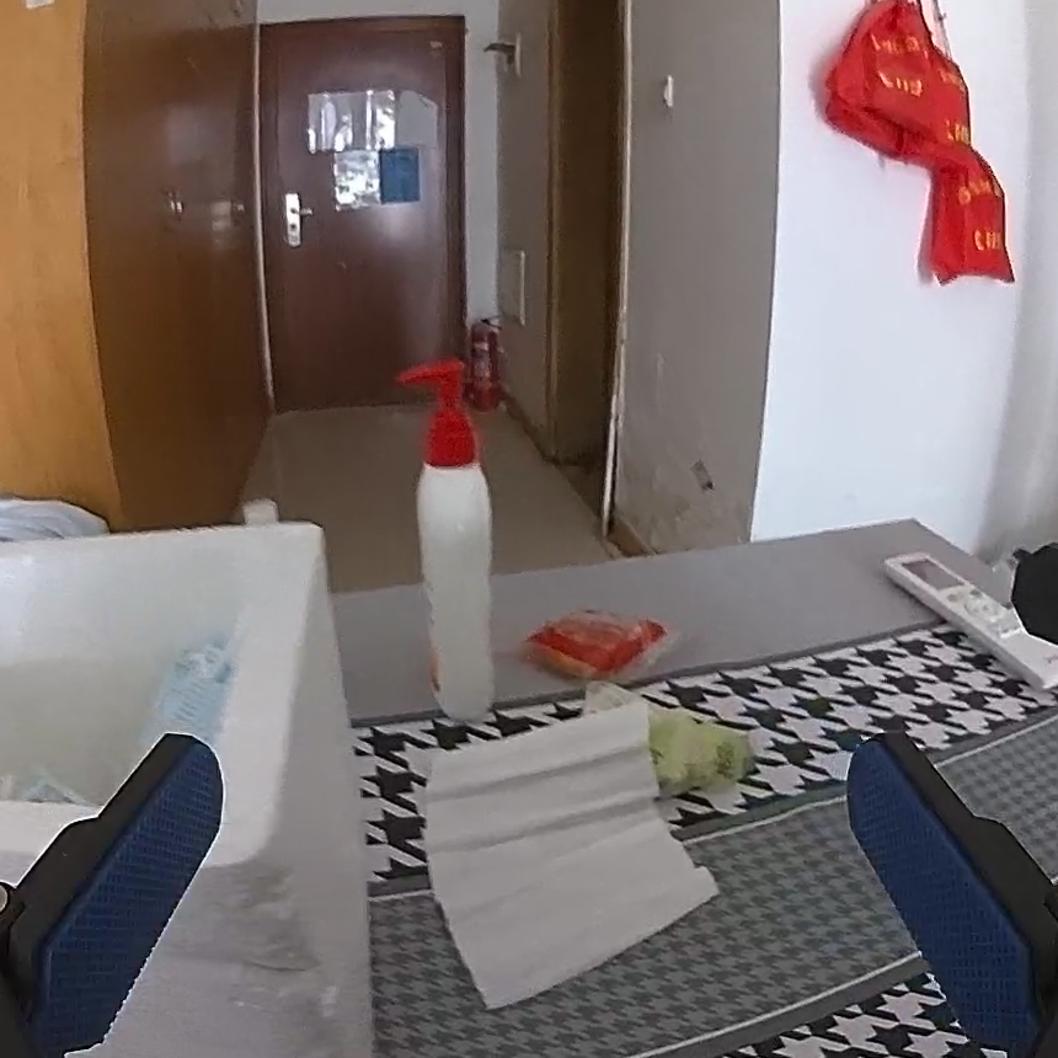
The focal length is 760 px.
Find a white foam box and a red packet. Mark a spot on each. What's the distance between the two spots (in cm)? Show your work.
White foam box: at (83, 769), depth ≈ 28.9 cm
Red packet: at (596, 642), depth ≈ 46.2 cm
Difference across the image ≈ 24.7 cm
Depth difference = 46.2 - 28.9 = 17.3 cm
Straight-line distance = √(difference across the image² + depth difference²) = √(24.7² + 17.3²) = 30.2 cm
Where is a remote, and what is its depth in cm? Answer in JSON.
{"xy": [982, 615], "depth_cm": 48.3}
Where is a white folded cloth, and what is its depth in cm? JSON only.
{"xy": [562, 843], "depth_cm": 33.7}
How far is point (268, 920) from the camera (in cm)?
14.5
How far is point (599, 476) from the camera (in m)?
2.727
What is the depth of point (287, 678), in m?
0.195
